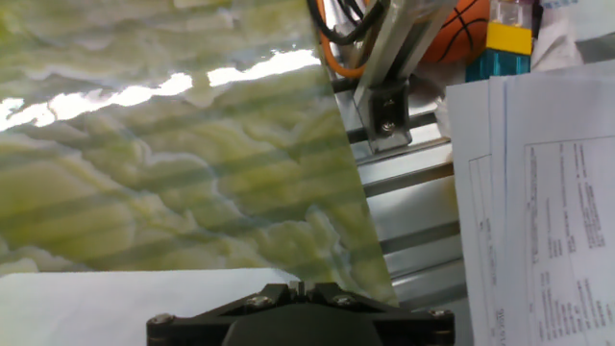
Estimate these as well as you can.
Between point 233,78 and point 196,327, the lens is nearest to point 196,327.
The depth of point 546,76 is 278 mm.
The distance from the camera to point 304,247 is 284 mm.
Behind point 495,244, at a greater camera distance, sits point 367,171, by 51 mm.
Point 99,97 lies at roughly 296 mm from the camera.
The distance separating point 304,247 and point 233,78 is roughly 129 mm.
